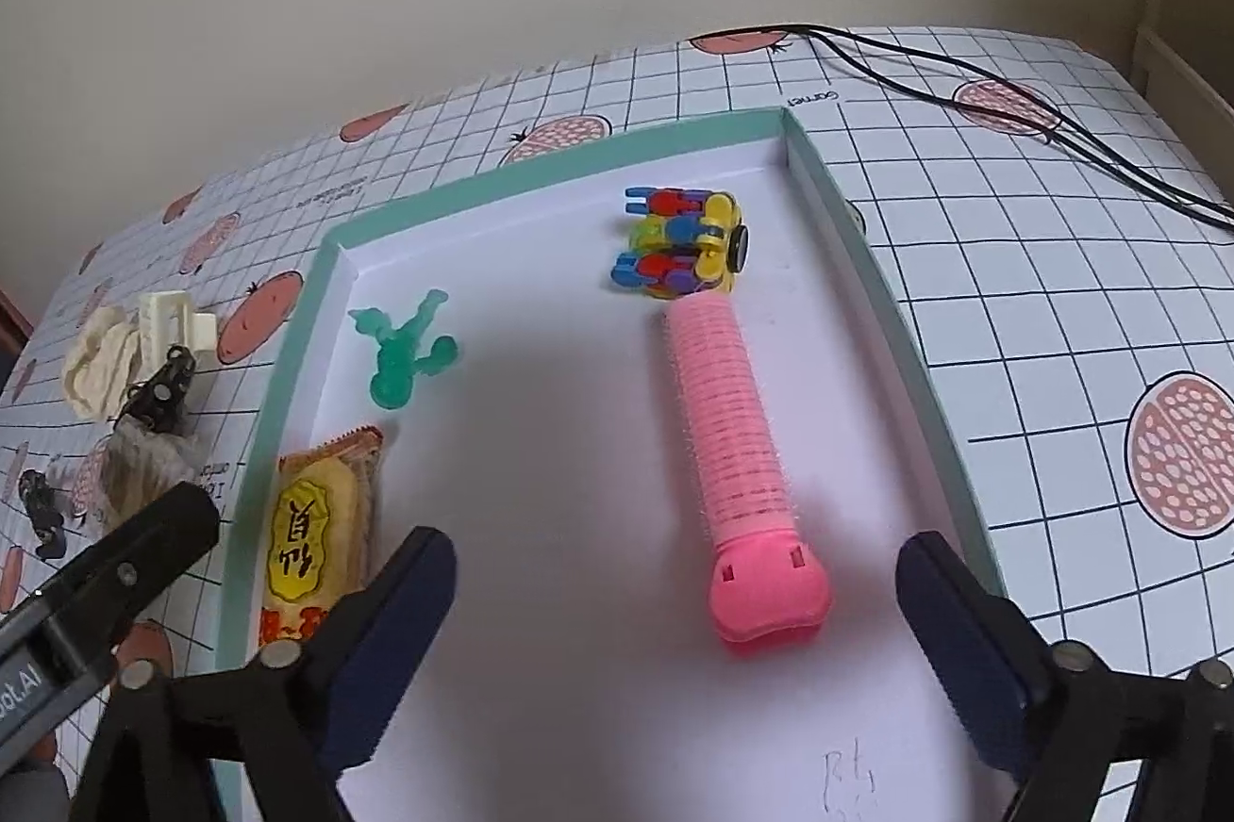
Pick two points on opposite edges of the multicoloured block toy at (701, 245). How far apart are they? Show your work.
Physical size: about 4.0 cm
Endpoints: (630, 239), (746, 249)
Size in the image = sqrt((746 - 630)^2 + (249 - 239)^2) = 116 px
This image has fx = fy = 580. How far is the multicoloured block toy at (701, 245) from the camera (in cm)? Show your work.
Depth = focal length * physical size / size in the image = 580 * 4.0 / 116 = 20.0 cm
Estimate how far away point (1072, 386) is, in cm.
16.7
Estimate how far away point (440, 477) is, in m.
0.190
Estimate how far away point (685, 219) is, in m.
0.187
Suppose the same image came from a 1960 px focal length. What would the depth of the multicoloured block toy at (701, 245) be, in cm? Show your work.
Depth = focal length * physical size / size in the image = 1960 * 4.0 / 116 = 67.6 cm
